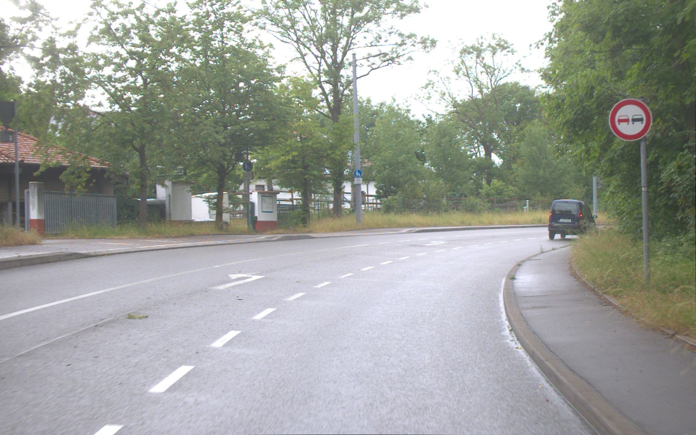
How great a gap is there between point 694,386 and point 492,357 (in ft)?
10.9

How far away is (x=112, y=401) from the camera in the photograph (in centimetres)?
933

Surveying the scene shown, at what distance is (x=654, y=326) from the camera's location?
42.9 ft

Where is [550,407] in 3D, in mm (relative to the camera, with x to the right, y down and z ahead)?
(1543, 1452, 9347)

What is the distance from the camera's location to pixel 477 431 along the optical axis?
8.42 meters

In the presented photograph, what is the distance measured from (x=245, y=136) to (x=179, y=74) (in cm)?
925

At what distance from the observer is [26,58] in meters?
29.5

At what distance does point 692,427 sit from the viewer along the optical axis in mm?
7762

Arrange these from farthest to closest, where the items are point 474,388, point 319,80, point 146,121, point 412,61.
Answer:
point 412,61 → point 319,80 → point 146,121 → point 474,388

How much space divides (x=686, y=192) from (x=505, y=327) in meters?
7.97

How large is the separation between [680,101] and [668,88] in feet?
1.67

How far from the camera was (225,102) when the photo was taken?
46.2m

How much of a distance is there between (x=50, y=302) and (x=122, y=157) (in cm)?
2377

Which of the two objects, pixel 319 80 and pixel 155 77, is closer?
pixel 155 77

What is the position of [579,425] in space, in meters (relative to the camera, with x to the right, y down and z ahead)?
(1.62, 1.46, 8.61)

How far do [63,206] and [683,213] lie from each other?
2385cm

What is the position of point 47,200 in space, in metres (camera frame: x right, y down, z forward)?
(-9.50, -0.39, 39.56)

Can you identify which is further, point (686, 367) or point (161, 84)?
point (161, 84)

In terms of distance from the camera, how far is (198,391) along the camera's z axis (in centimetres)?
978

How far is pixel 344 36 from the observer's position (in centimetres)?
6045

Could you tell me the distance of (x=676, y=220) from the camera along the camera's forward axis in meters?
21.8

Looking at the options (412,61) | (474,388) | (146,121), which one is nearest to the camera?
(474,388)

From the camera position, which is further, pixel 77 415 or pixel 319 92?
pixel 319 92
